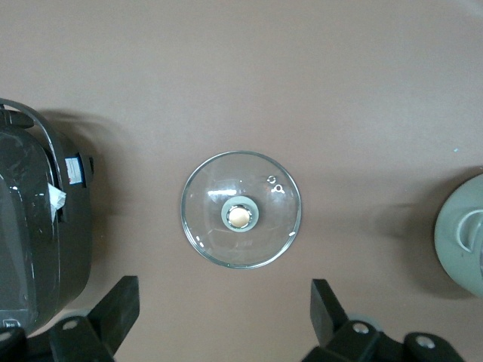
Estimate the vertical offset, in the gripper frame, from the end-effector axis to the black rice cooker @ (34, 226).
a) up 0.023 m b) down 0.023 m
b
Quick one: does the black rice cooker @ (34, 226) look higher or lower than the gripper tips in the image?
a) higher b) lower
a
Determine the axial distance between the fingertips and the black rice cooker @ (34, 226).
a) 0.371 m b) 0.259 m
b
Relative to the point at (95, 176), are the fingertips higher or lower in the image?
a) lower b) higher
a
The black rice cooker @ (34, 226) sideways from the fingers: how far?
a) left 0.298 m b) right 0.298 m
a
